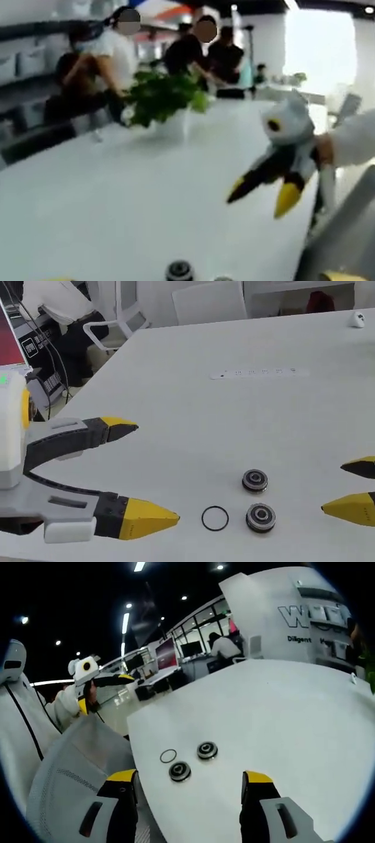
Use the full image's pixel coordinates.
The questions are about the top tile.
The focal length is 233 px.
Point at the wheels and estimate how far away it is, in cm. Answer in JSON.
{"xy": [179, 274], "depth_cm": 31.7}
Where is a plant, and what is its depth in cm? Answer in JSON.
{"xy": [165, 94], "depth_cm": 84.6}
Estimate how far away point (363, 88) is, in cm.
389.4
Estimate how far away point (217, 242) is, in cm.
40.3
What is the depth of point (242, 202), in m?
0.514
